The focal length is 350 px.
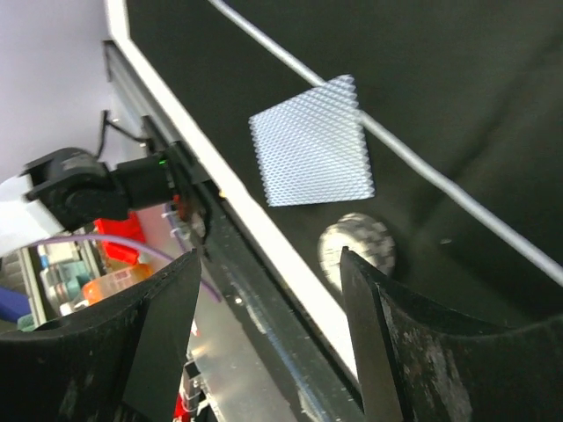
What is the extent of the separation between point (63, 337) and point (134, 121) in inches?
21.77

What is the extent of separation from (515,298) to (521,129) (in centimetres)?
6.5

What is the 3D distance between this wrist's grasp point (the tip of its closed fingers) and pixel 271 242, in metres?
0.14

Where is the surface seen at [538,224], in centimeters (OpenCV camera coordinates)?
(8.9, 0.4, 11.9)

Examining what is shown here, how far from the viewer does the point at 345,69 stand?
6.65 inches

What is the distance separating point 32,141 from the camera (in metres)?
0.60

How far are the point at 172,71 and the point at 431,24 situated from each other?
0.29 m

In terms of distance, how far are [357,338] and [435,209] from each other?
6.9cm

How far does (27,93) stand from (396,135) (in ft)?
2.06

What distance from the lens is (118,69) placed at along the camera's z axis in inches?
21.39

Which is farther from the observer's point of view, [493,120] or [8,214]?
[8,214]

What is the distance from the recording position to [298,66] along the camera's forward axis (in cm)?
19.6

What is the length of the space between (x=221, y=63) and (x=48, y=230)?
0.26 meters

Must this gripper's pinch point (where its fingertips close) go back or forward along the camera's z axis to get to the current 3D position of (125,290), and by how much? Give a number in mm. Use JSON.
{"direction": "back", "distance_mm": 48}

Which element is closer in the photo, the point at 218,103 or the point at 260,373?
the point at 218,103

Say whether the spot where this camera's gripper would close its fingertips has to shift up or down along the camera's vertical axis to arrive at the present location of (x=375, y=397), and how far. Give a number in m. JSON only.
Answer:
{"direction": "down", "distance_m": 0.033}

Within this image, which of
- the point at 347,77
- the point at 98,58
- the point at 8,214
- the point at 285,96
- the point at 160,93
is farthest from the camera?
the point at 98,58

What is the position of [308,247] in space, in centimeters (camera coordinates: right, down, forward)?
(1.7, 2.4, 24.4)

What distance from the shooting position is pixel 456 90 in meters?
0.13

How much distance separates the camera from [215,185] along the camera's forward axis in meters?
0.38

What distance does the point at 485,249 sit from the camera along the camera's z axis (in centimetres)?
13.7

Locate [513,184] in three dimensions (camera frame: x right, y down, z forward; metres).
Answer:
(0.082, -0.010, 0.122)

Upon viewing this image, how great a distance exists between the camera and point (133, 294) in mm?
97

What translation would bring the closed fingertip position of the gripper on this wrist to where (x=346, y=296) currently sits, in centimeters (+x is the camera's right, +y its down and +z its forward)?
(3.1, 1.4, -0.8)

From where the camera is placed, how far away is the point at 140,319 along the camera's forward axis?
0.09 m

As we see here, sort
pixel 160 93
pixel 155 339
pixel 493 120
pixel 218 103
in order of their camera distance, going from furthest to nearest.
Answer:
pixel 160 93, pixel 218 103, pixel 493 120, pixel 155 339
